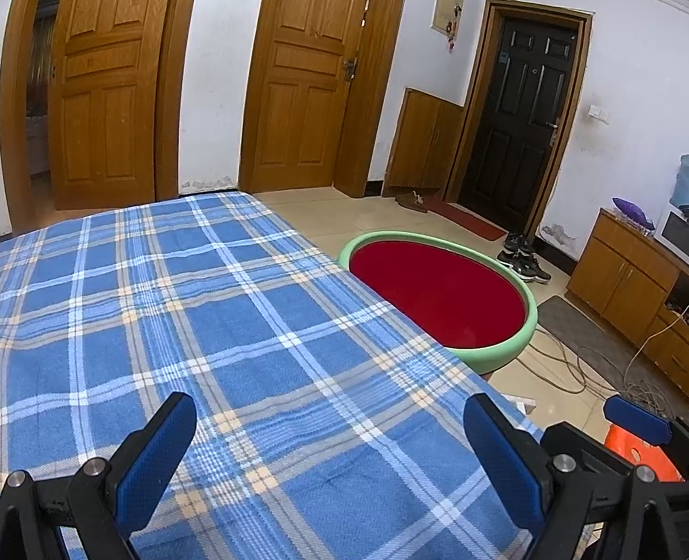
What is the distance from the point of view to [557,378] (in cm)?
106.2

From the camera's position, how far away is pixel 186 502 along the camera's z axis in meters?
0.113

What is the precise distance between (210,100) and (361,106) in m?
1.101

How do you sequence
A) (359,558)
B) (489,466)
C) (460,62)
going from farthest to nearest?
(460,62), (359,558), (489,466)

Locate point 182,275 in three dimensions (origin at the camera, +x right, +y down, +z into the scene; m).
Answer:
(-0.143, -0.005, 0.267)

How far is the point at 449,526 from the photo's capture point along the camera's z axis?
12.5 centimetres

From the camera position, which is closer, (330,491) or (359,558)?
(359,558)

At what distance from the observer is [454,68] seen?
2202 millimetres

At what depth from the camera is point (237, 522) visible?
11.2 cm

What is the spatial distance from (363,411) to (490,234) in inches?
95.49

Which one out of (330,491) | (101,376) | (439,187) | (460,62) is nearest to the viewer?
(330,491)

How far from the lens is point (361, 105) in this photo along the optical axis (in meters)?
2.104

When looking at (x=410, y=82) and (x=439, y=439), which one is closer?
(x=439, y=439)

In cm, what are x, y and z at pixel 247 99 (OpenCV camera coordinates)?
(-50.9, -98.3, 153.4)

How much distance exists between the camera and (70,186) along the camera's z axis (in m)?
1.466

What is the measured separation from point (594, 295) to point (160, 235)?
1.997 m

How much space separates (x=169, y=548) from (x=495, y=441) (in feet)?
0.453

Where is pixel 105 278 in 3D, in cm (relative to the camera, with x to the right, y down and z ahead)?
(-21.5, -0.5, 24.2)

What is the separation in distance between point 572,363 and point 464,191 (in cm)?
206.9

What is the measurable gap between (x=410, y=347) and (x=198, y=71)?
1.692 m

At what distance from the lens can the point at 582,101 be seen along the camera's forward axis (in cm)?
165.2

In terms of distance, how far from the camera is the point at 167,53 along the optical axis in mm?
1152

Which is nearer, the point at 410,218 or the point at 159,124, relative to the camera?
the point at 159,124
